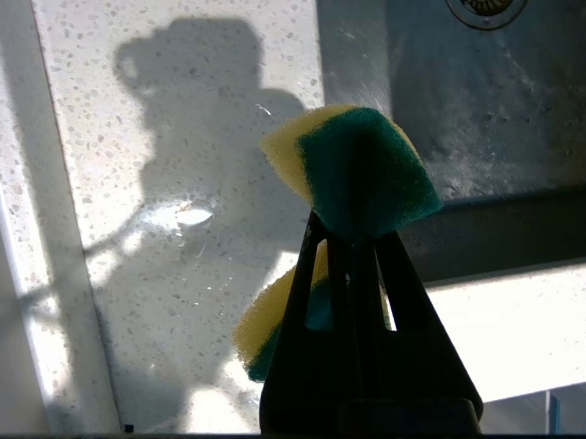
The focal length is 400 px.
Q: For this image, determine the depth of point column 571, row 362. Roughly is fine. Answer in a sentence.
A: Point column 571, row 362 is at a depth of 297 mm.
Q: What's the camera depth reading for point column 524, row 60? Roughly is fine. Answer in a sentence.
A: The camera is separated from point column 524, row 60 by 481 mm.
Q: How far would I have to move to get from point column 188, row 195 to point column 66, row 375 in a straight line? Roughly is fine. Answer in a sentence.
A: A string stretched from point column 188, row 195 to point column 66, row 375 would measure 119 mm.
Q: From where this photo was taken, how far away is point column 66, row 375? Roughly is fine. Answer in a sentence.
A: The distance between the lens and point column 66, row 375 is 214 mm.
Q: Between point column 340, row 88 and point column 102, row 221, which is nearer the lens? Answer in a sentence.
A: Comparing point column 102, row 221 with point column 340, row 88, the nearer to the camera is point column 102, row 221.
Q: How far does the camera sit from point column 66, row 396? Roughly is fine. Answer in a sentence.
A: Looking through the camera, point column 66, row 396 is about 215 mm away.
